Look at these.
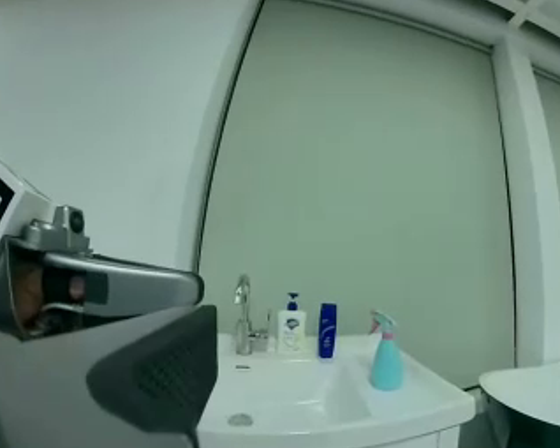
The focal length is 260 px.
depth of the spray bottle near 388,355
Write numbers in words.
Sixty-one centimetres.

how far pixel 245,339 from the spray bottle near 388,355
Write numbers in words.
Forty-four centimetres.

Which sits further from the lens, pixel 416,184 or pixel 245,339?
Pixel 416,184.

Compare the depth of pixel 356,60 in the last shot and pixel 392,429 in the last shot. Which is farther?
Pixel 356,60 in the last shot.

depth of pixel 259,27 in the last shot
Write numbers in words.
One hundred twenty-seven centimetres.

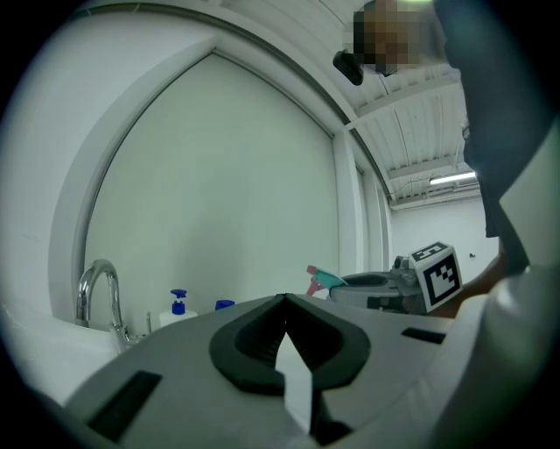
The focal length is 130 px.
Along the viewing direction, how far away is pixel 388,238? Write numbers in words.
Two hundred thirty-two centimetres.

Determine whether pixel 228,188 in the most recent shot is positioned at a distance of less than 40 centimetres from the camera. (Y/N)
N.

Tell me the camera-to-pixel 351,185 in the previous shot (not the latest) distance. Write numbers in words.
One hundred twelve centimetres.

